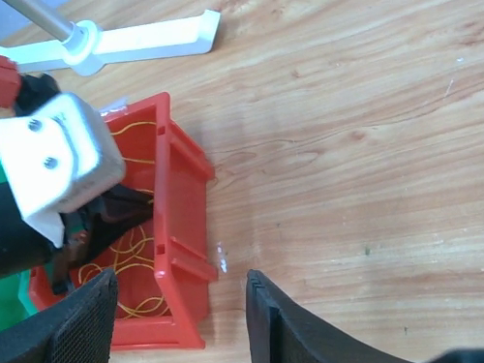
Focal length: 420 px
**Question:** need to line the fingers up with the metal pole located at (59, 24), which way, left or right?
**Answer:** left

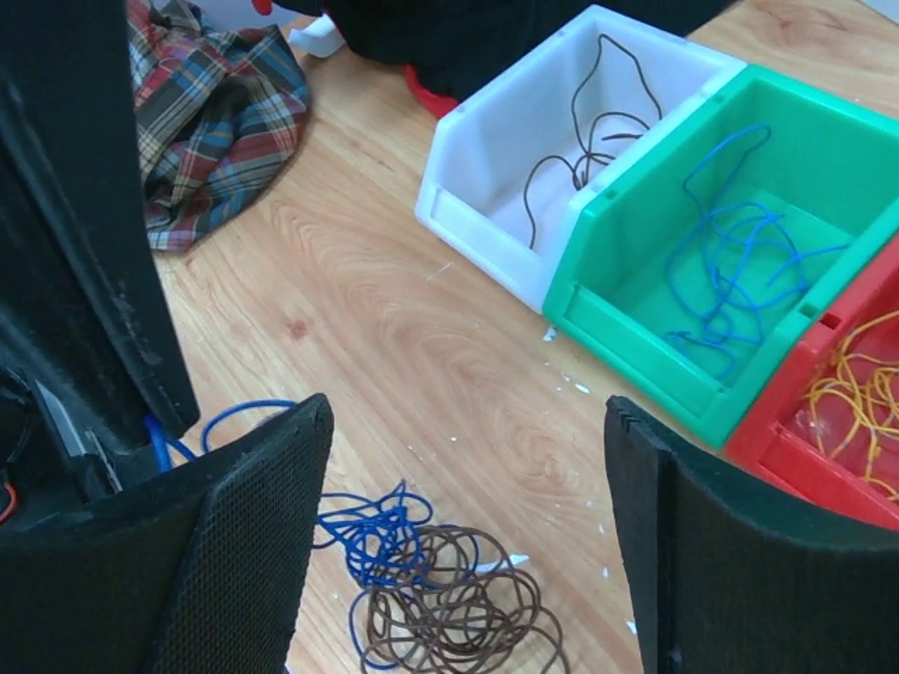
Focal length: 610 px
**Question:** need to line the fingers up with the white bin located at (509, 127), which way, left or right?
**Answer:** right

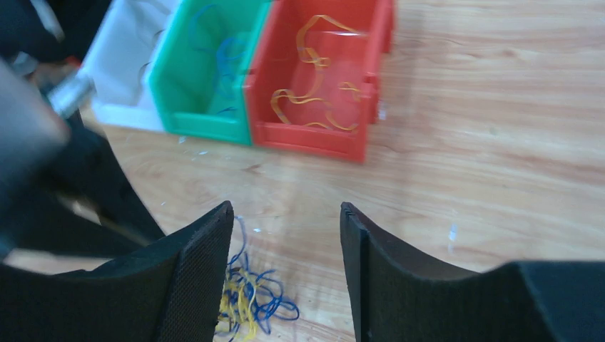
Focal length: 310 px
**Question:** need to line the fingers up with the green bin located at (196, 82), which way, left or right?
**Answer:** left

